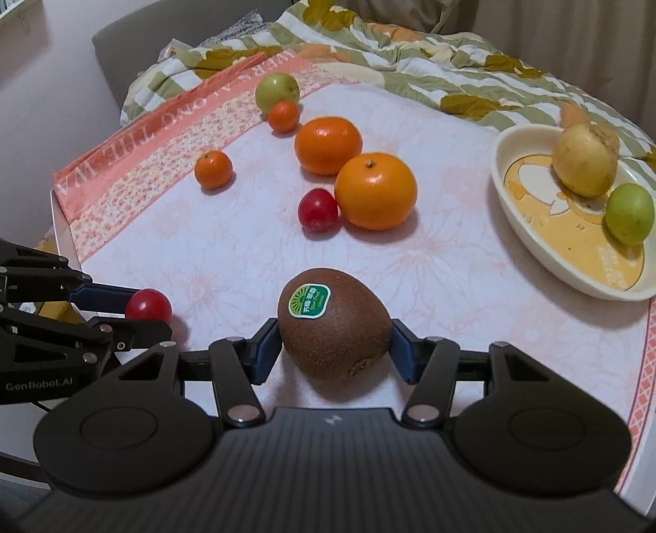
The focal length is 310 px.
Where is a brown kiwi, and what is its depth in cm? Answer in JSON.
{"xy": [334, 324], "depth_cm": 11.9}
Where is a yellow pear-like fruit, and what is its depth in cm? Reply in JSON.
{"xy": [584, 162], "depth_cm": 18.7}
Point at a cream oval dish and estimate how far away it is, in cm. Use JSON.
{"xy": [529, 230], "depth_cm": 16.8}
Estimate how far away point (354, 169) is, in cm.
20.3
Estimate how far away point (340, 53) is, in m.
0.852
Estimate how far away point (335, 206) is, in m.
0.217
